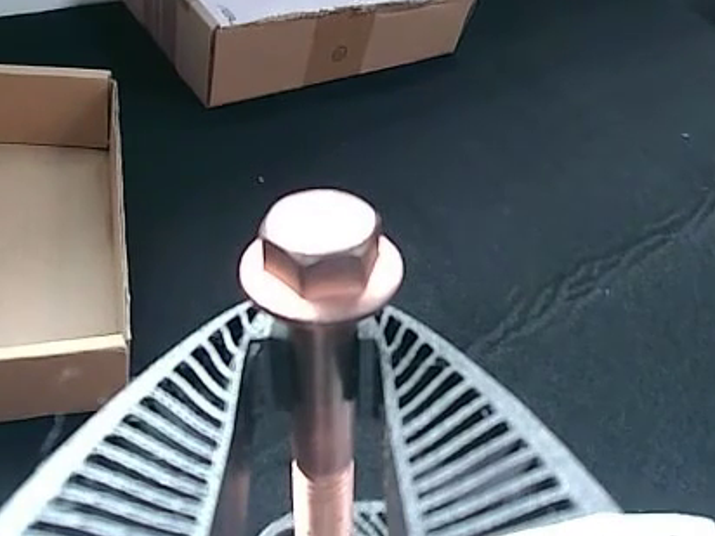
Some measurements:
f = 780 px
Prompt: Depth reading at the spot at [485, 297], in cm?
Response: From the lens, the spot at [485, 297] is about 45.3 centimeters away.

Prompt: For this image, determine the depth of the spot at [339, 16]. (Unit: cm)
Response: The range from the camera to the spot at [339, 16] is 57.0 centimeters.

Prompt: How far away does the spot at [45, 2] sit from the point where this was shot, in cm?
Response: The depth of the spot at [45, 2] is 57.6 centimeters.

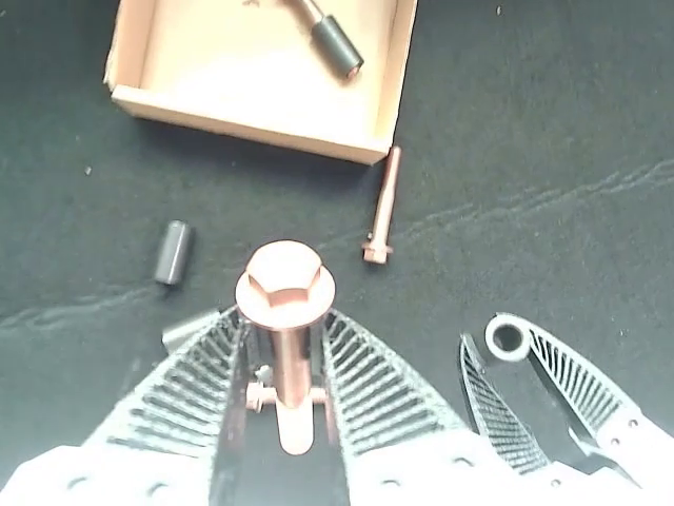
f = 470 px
Prompt: Depth reading at the bolt at [285, 288], in cm?
Response: From the lens, the bolt at [285, 288] is about 11.0 centimeters away.

Prompt: For this image, determine the depth of the cardboard box at [237, 115]. (Unit: cm)
Response: The range from the camera to the cardboard box at [237, 115] is 30.0 centimeters.

Prompt: How far away does the spot at [162, 327] sit from the point where this was shot, in cm?
Response: The depth of the spot at [162, 327] is 30.8 centimeters.

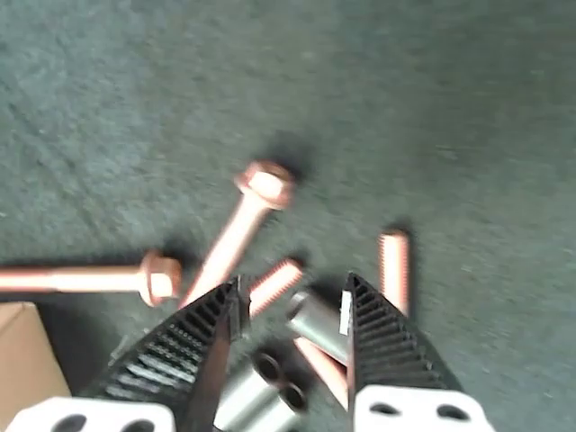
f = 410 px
Prompt: Depth reading at the flange-headed bolt at [236, 231], in cm?
Response: From the lens, the flange-headed bolt at [236, 231] is about 16.8 centimeters away.

Prompt: For this image, determine the depth of the short threaded bolt shaft at [274, 283]. (Unit: cm)
Response: The range from the camera to the short threaded bolt shaft at [274, 283] is 17.6 centimeters.

Prompt: How far away does the spot at [138, 271] sit from the point where this was shot, in cm?
Response: The depth of the spot at [138, 271] is 18.1 centimeters.

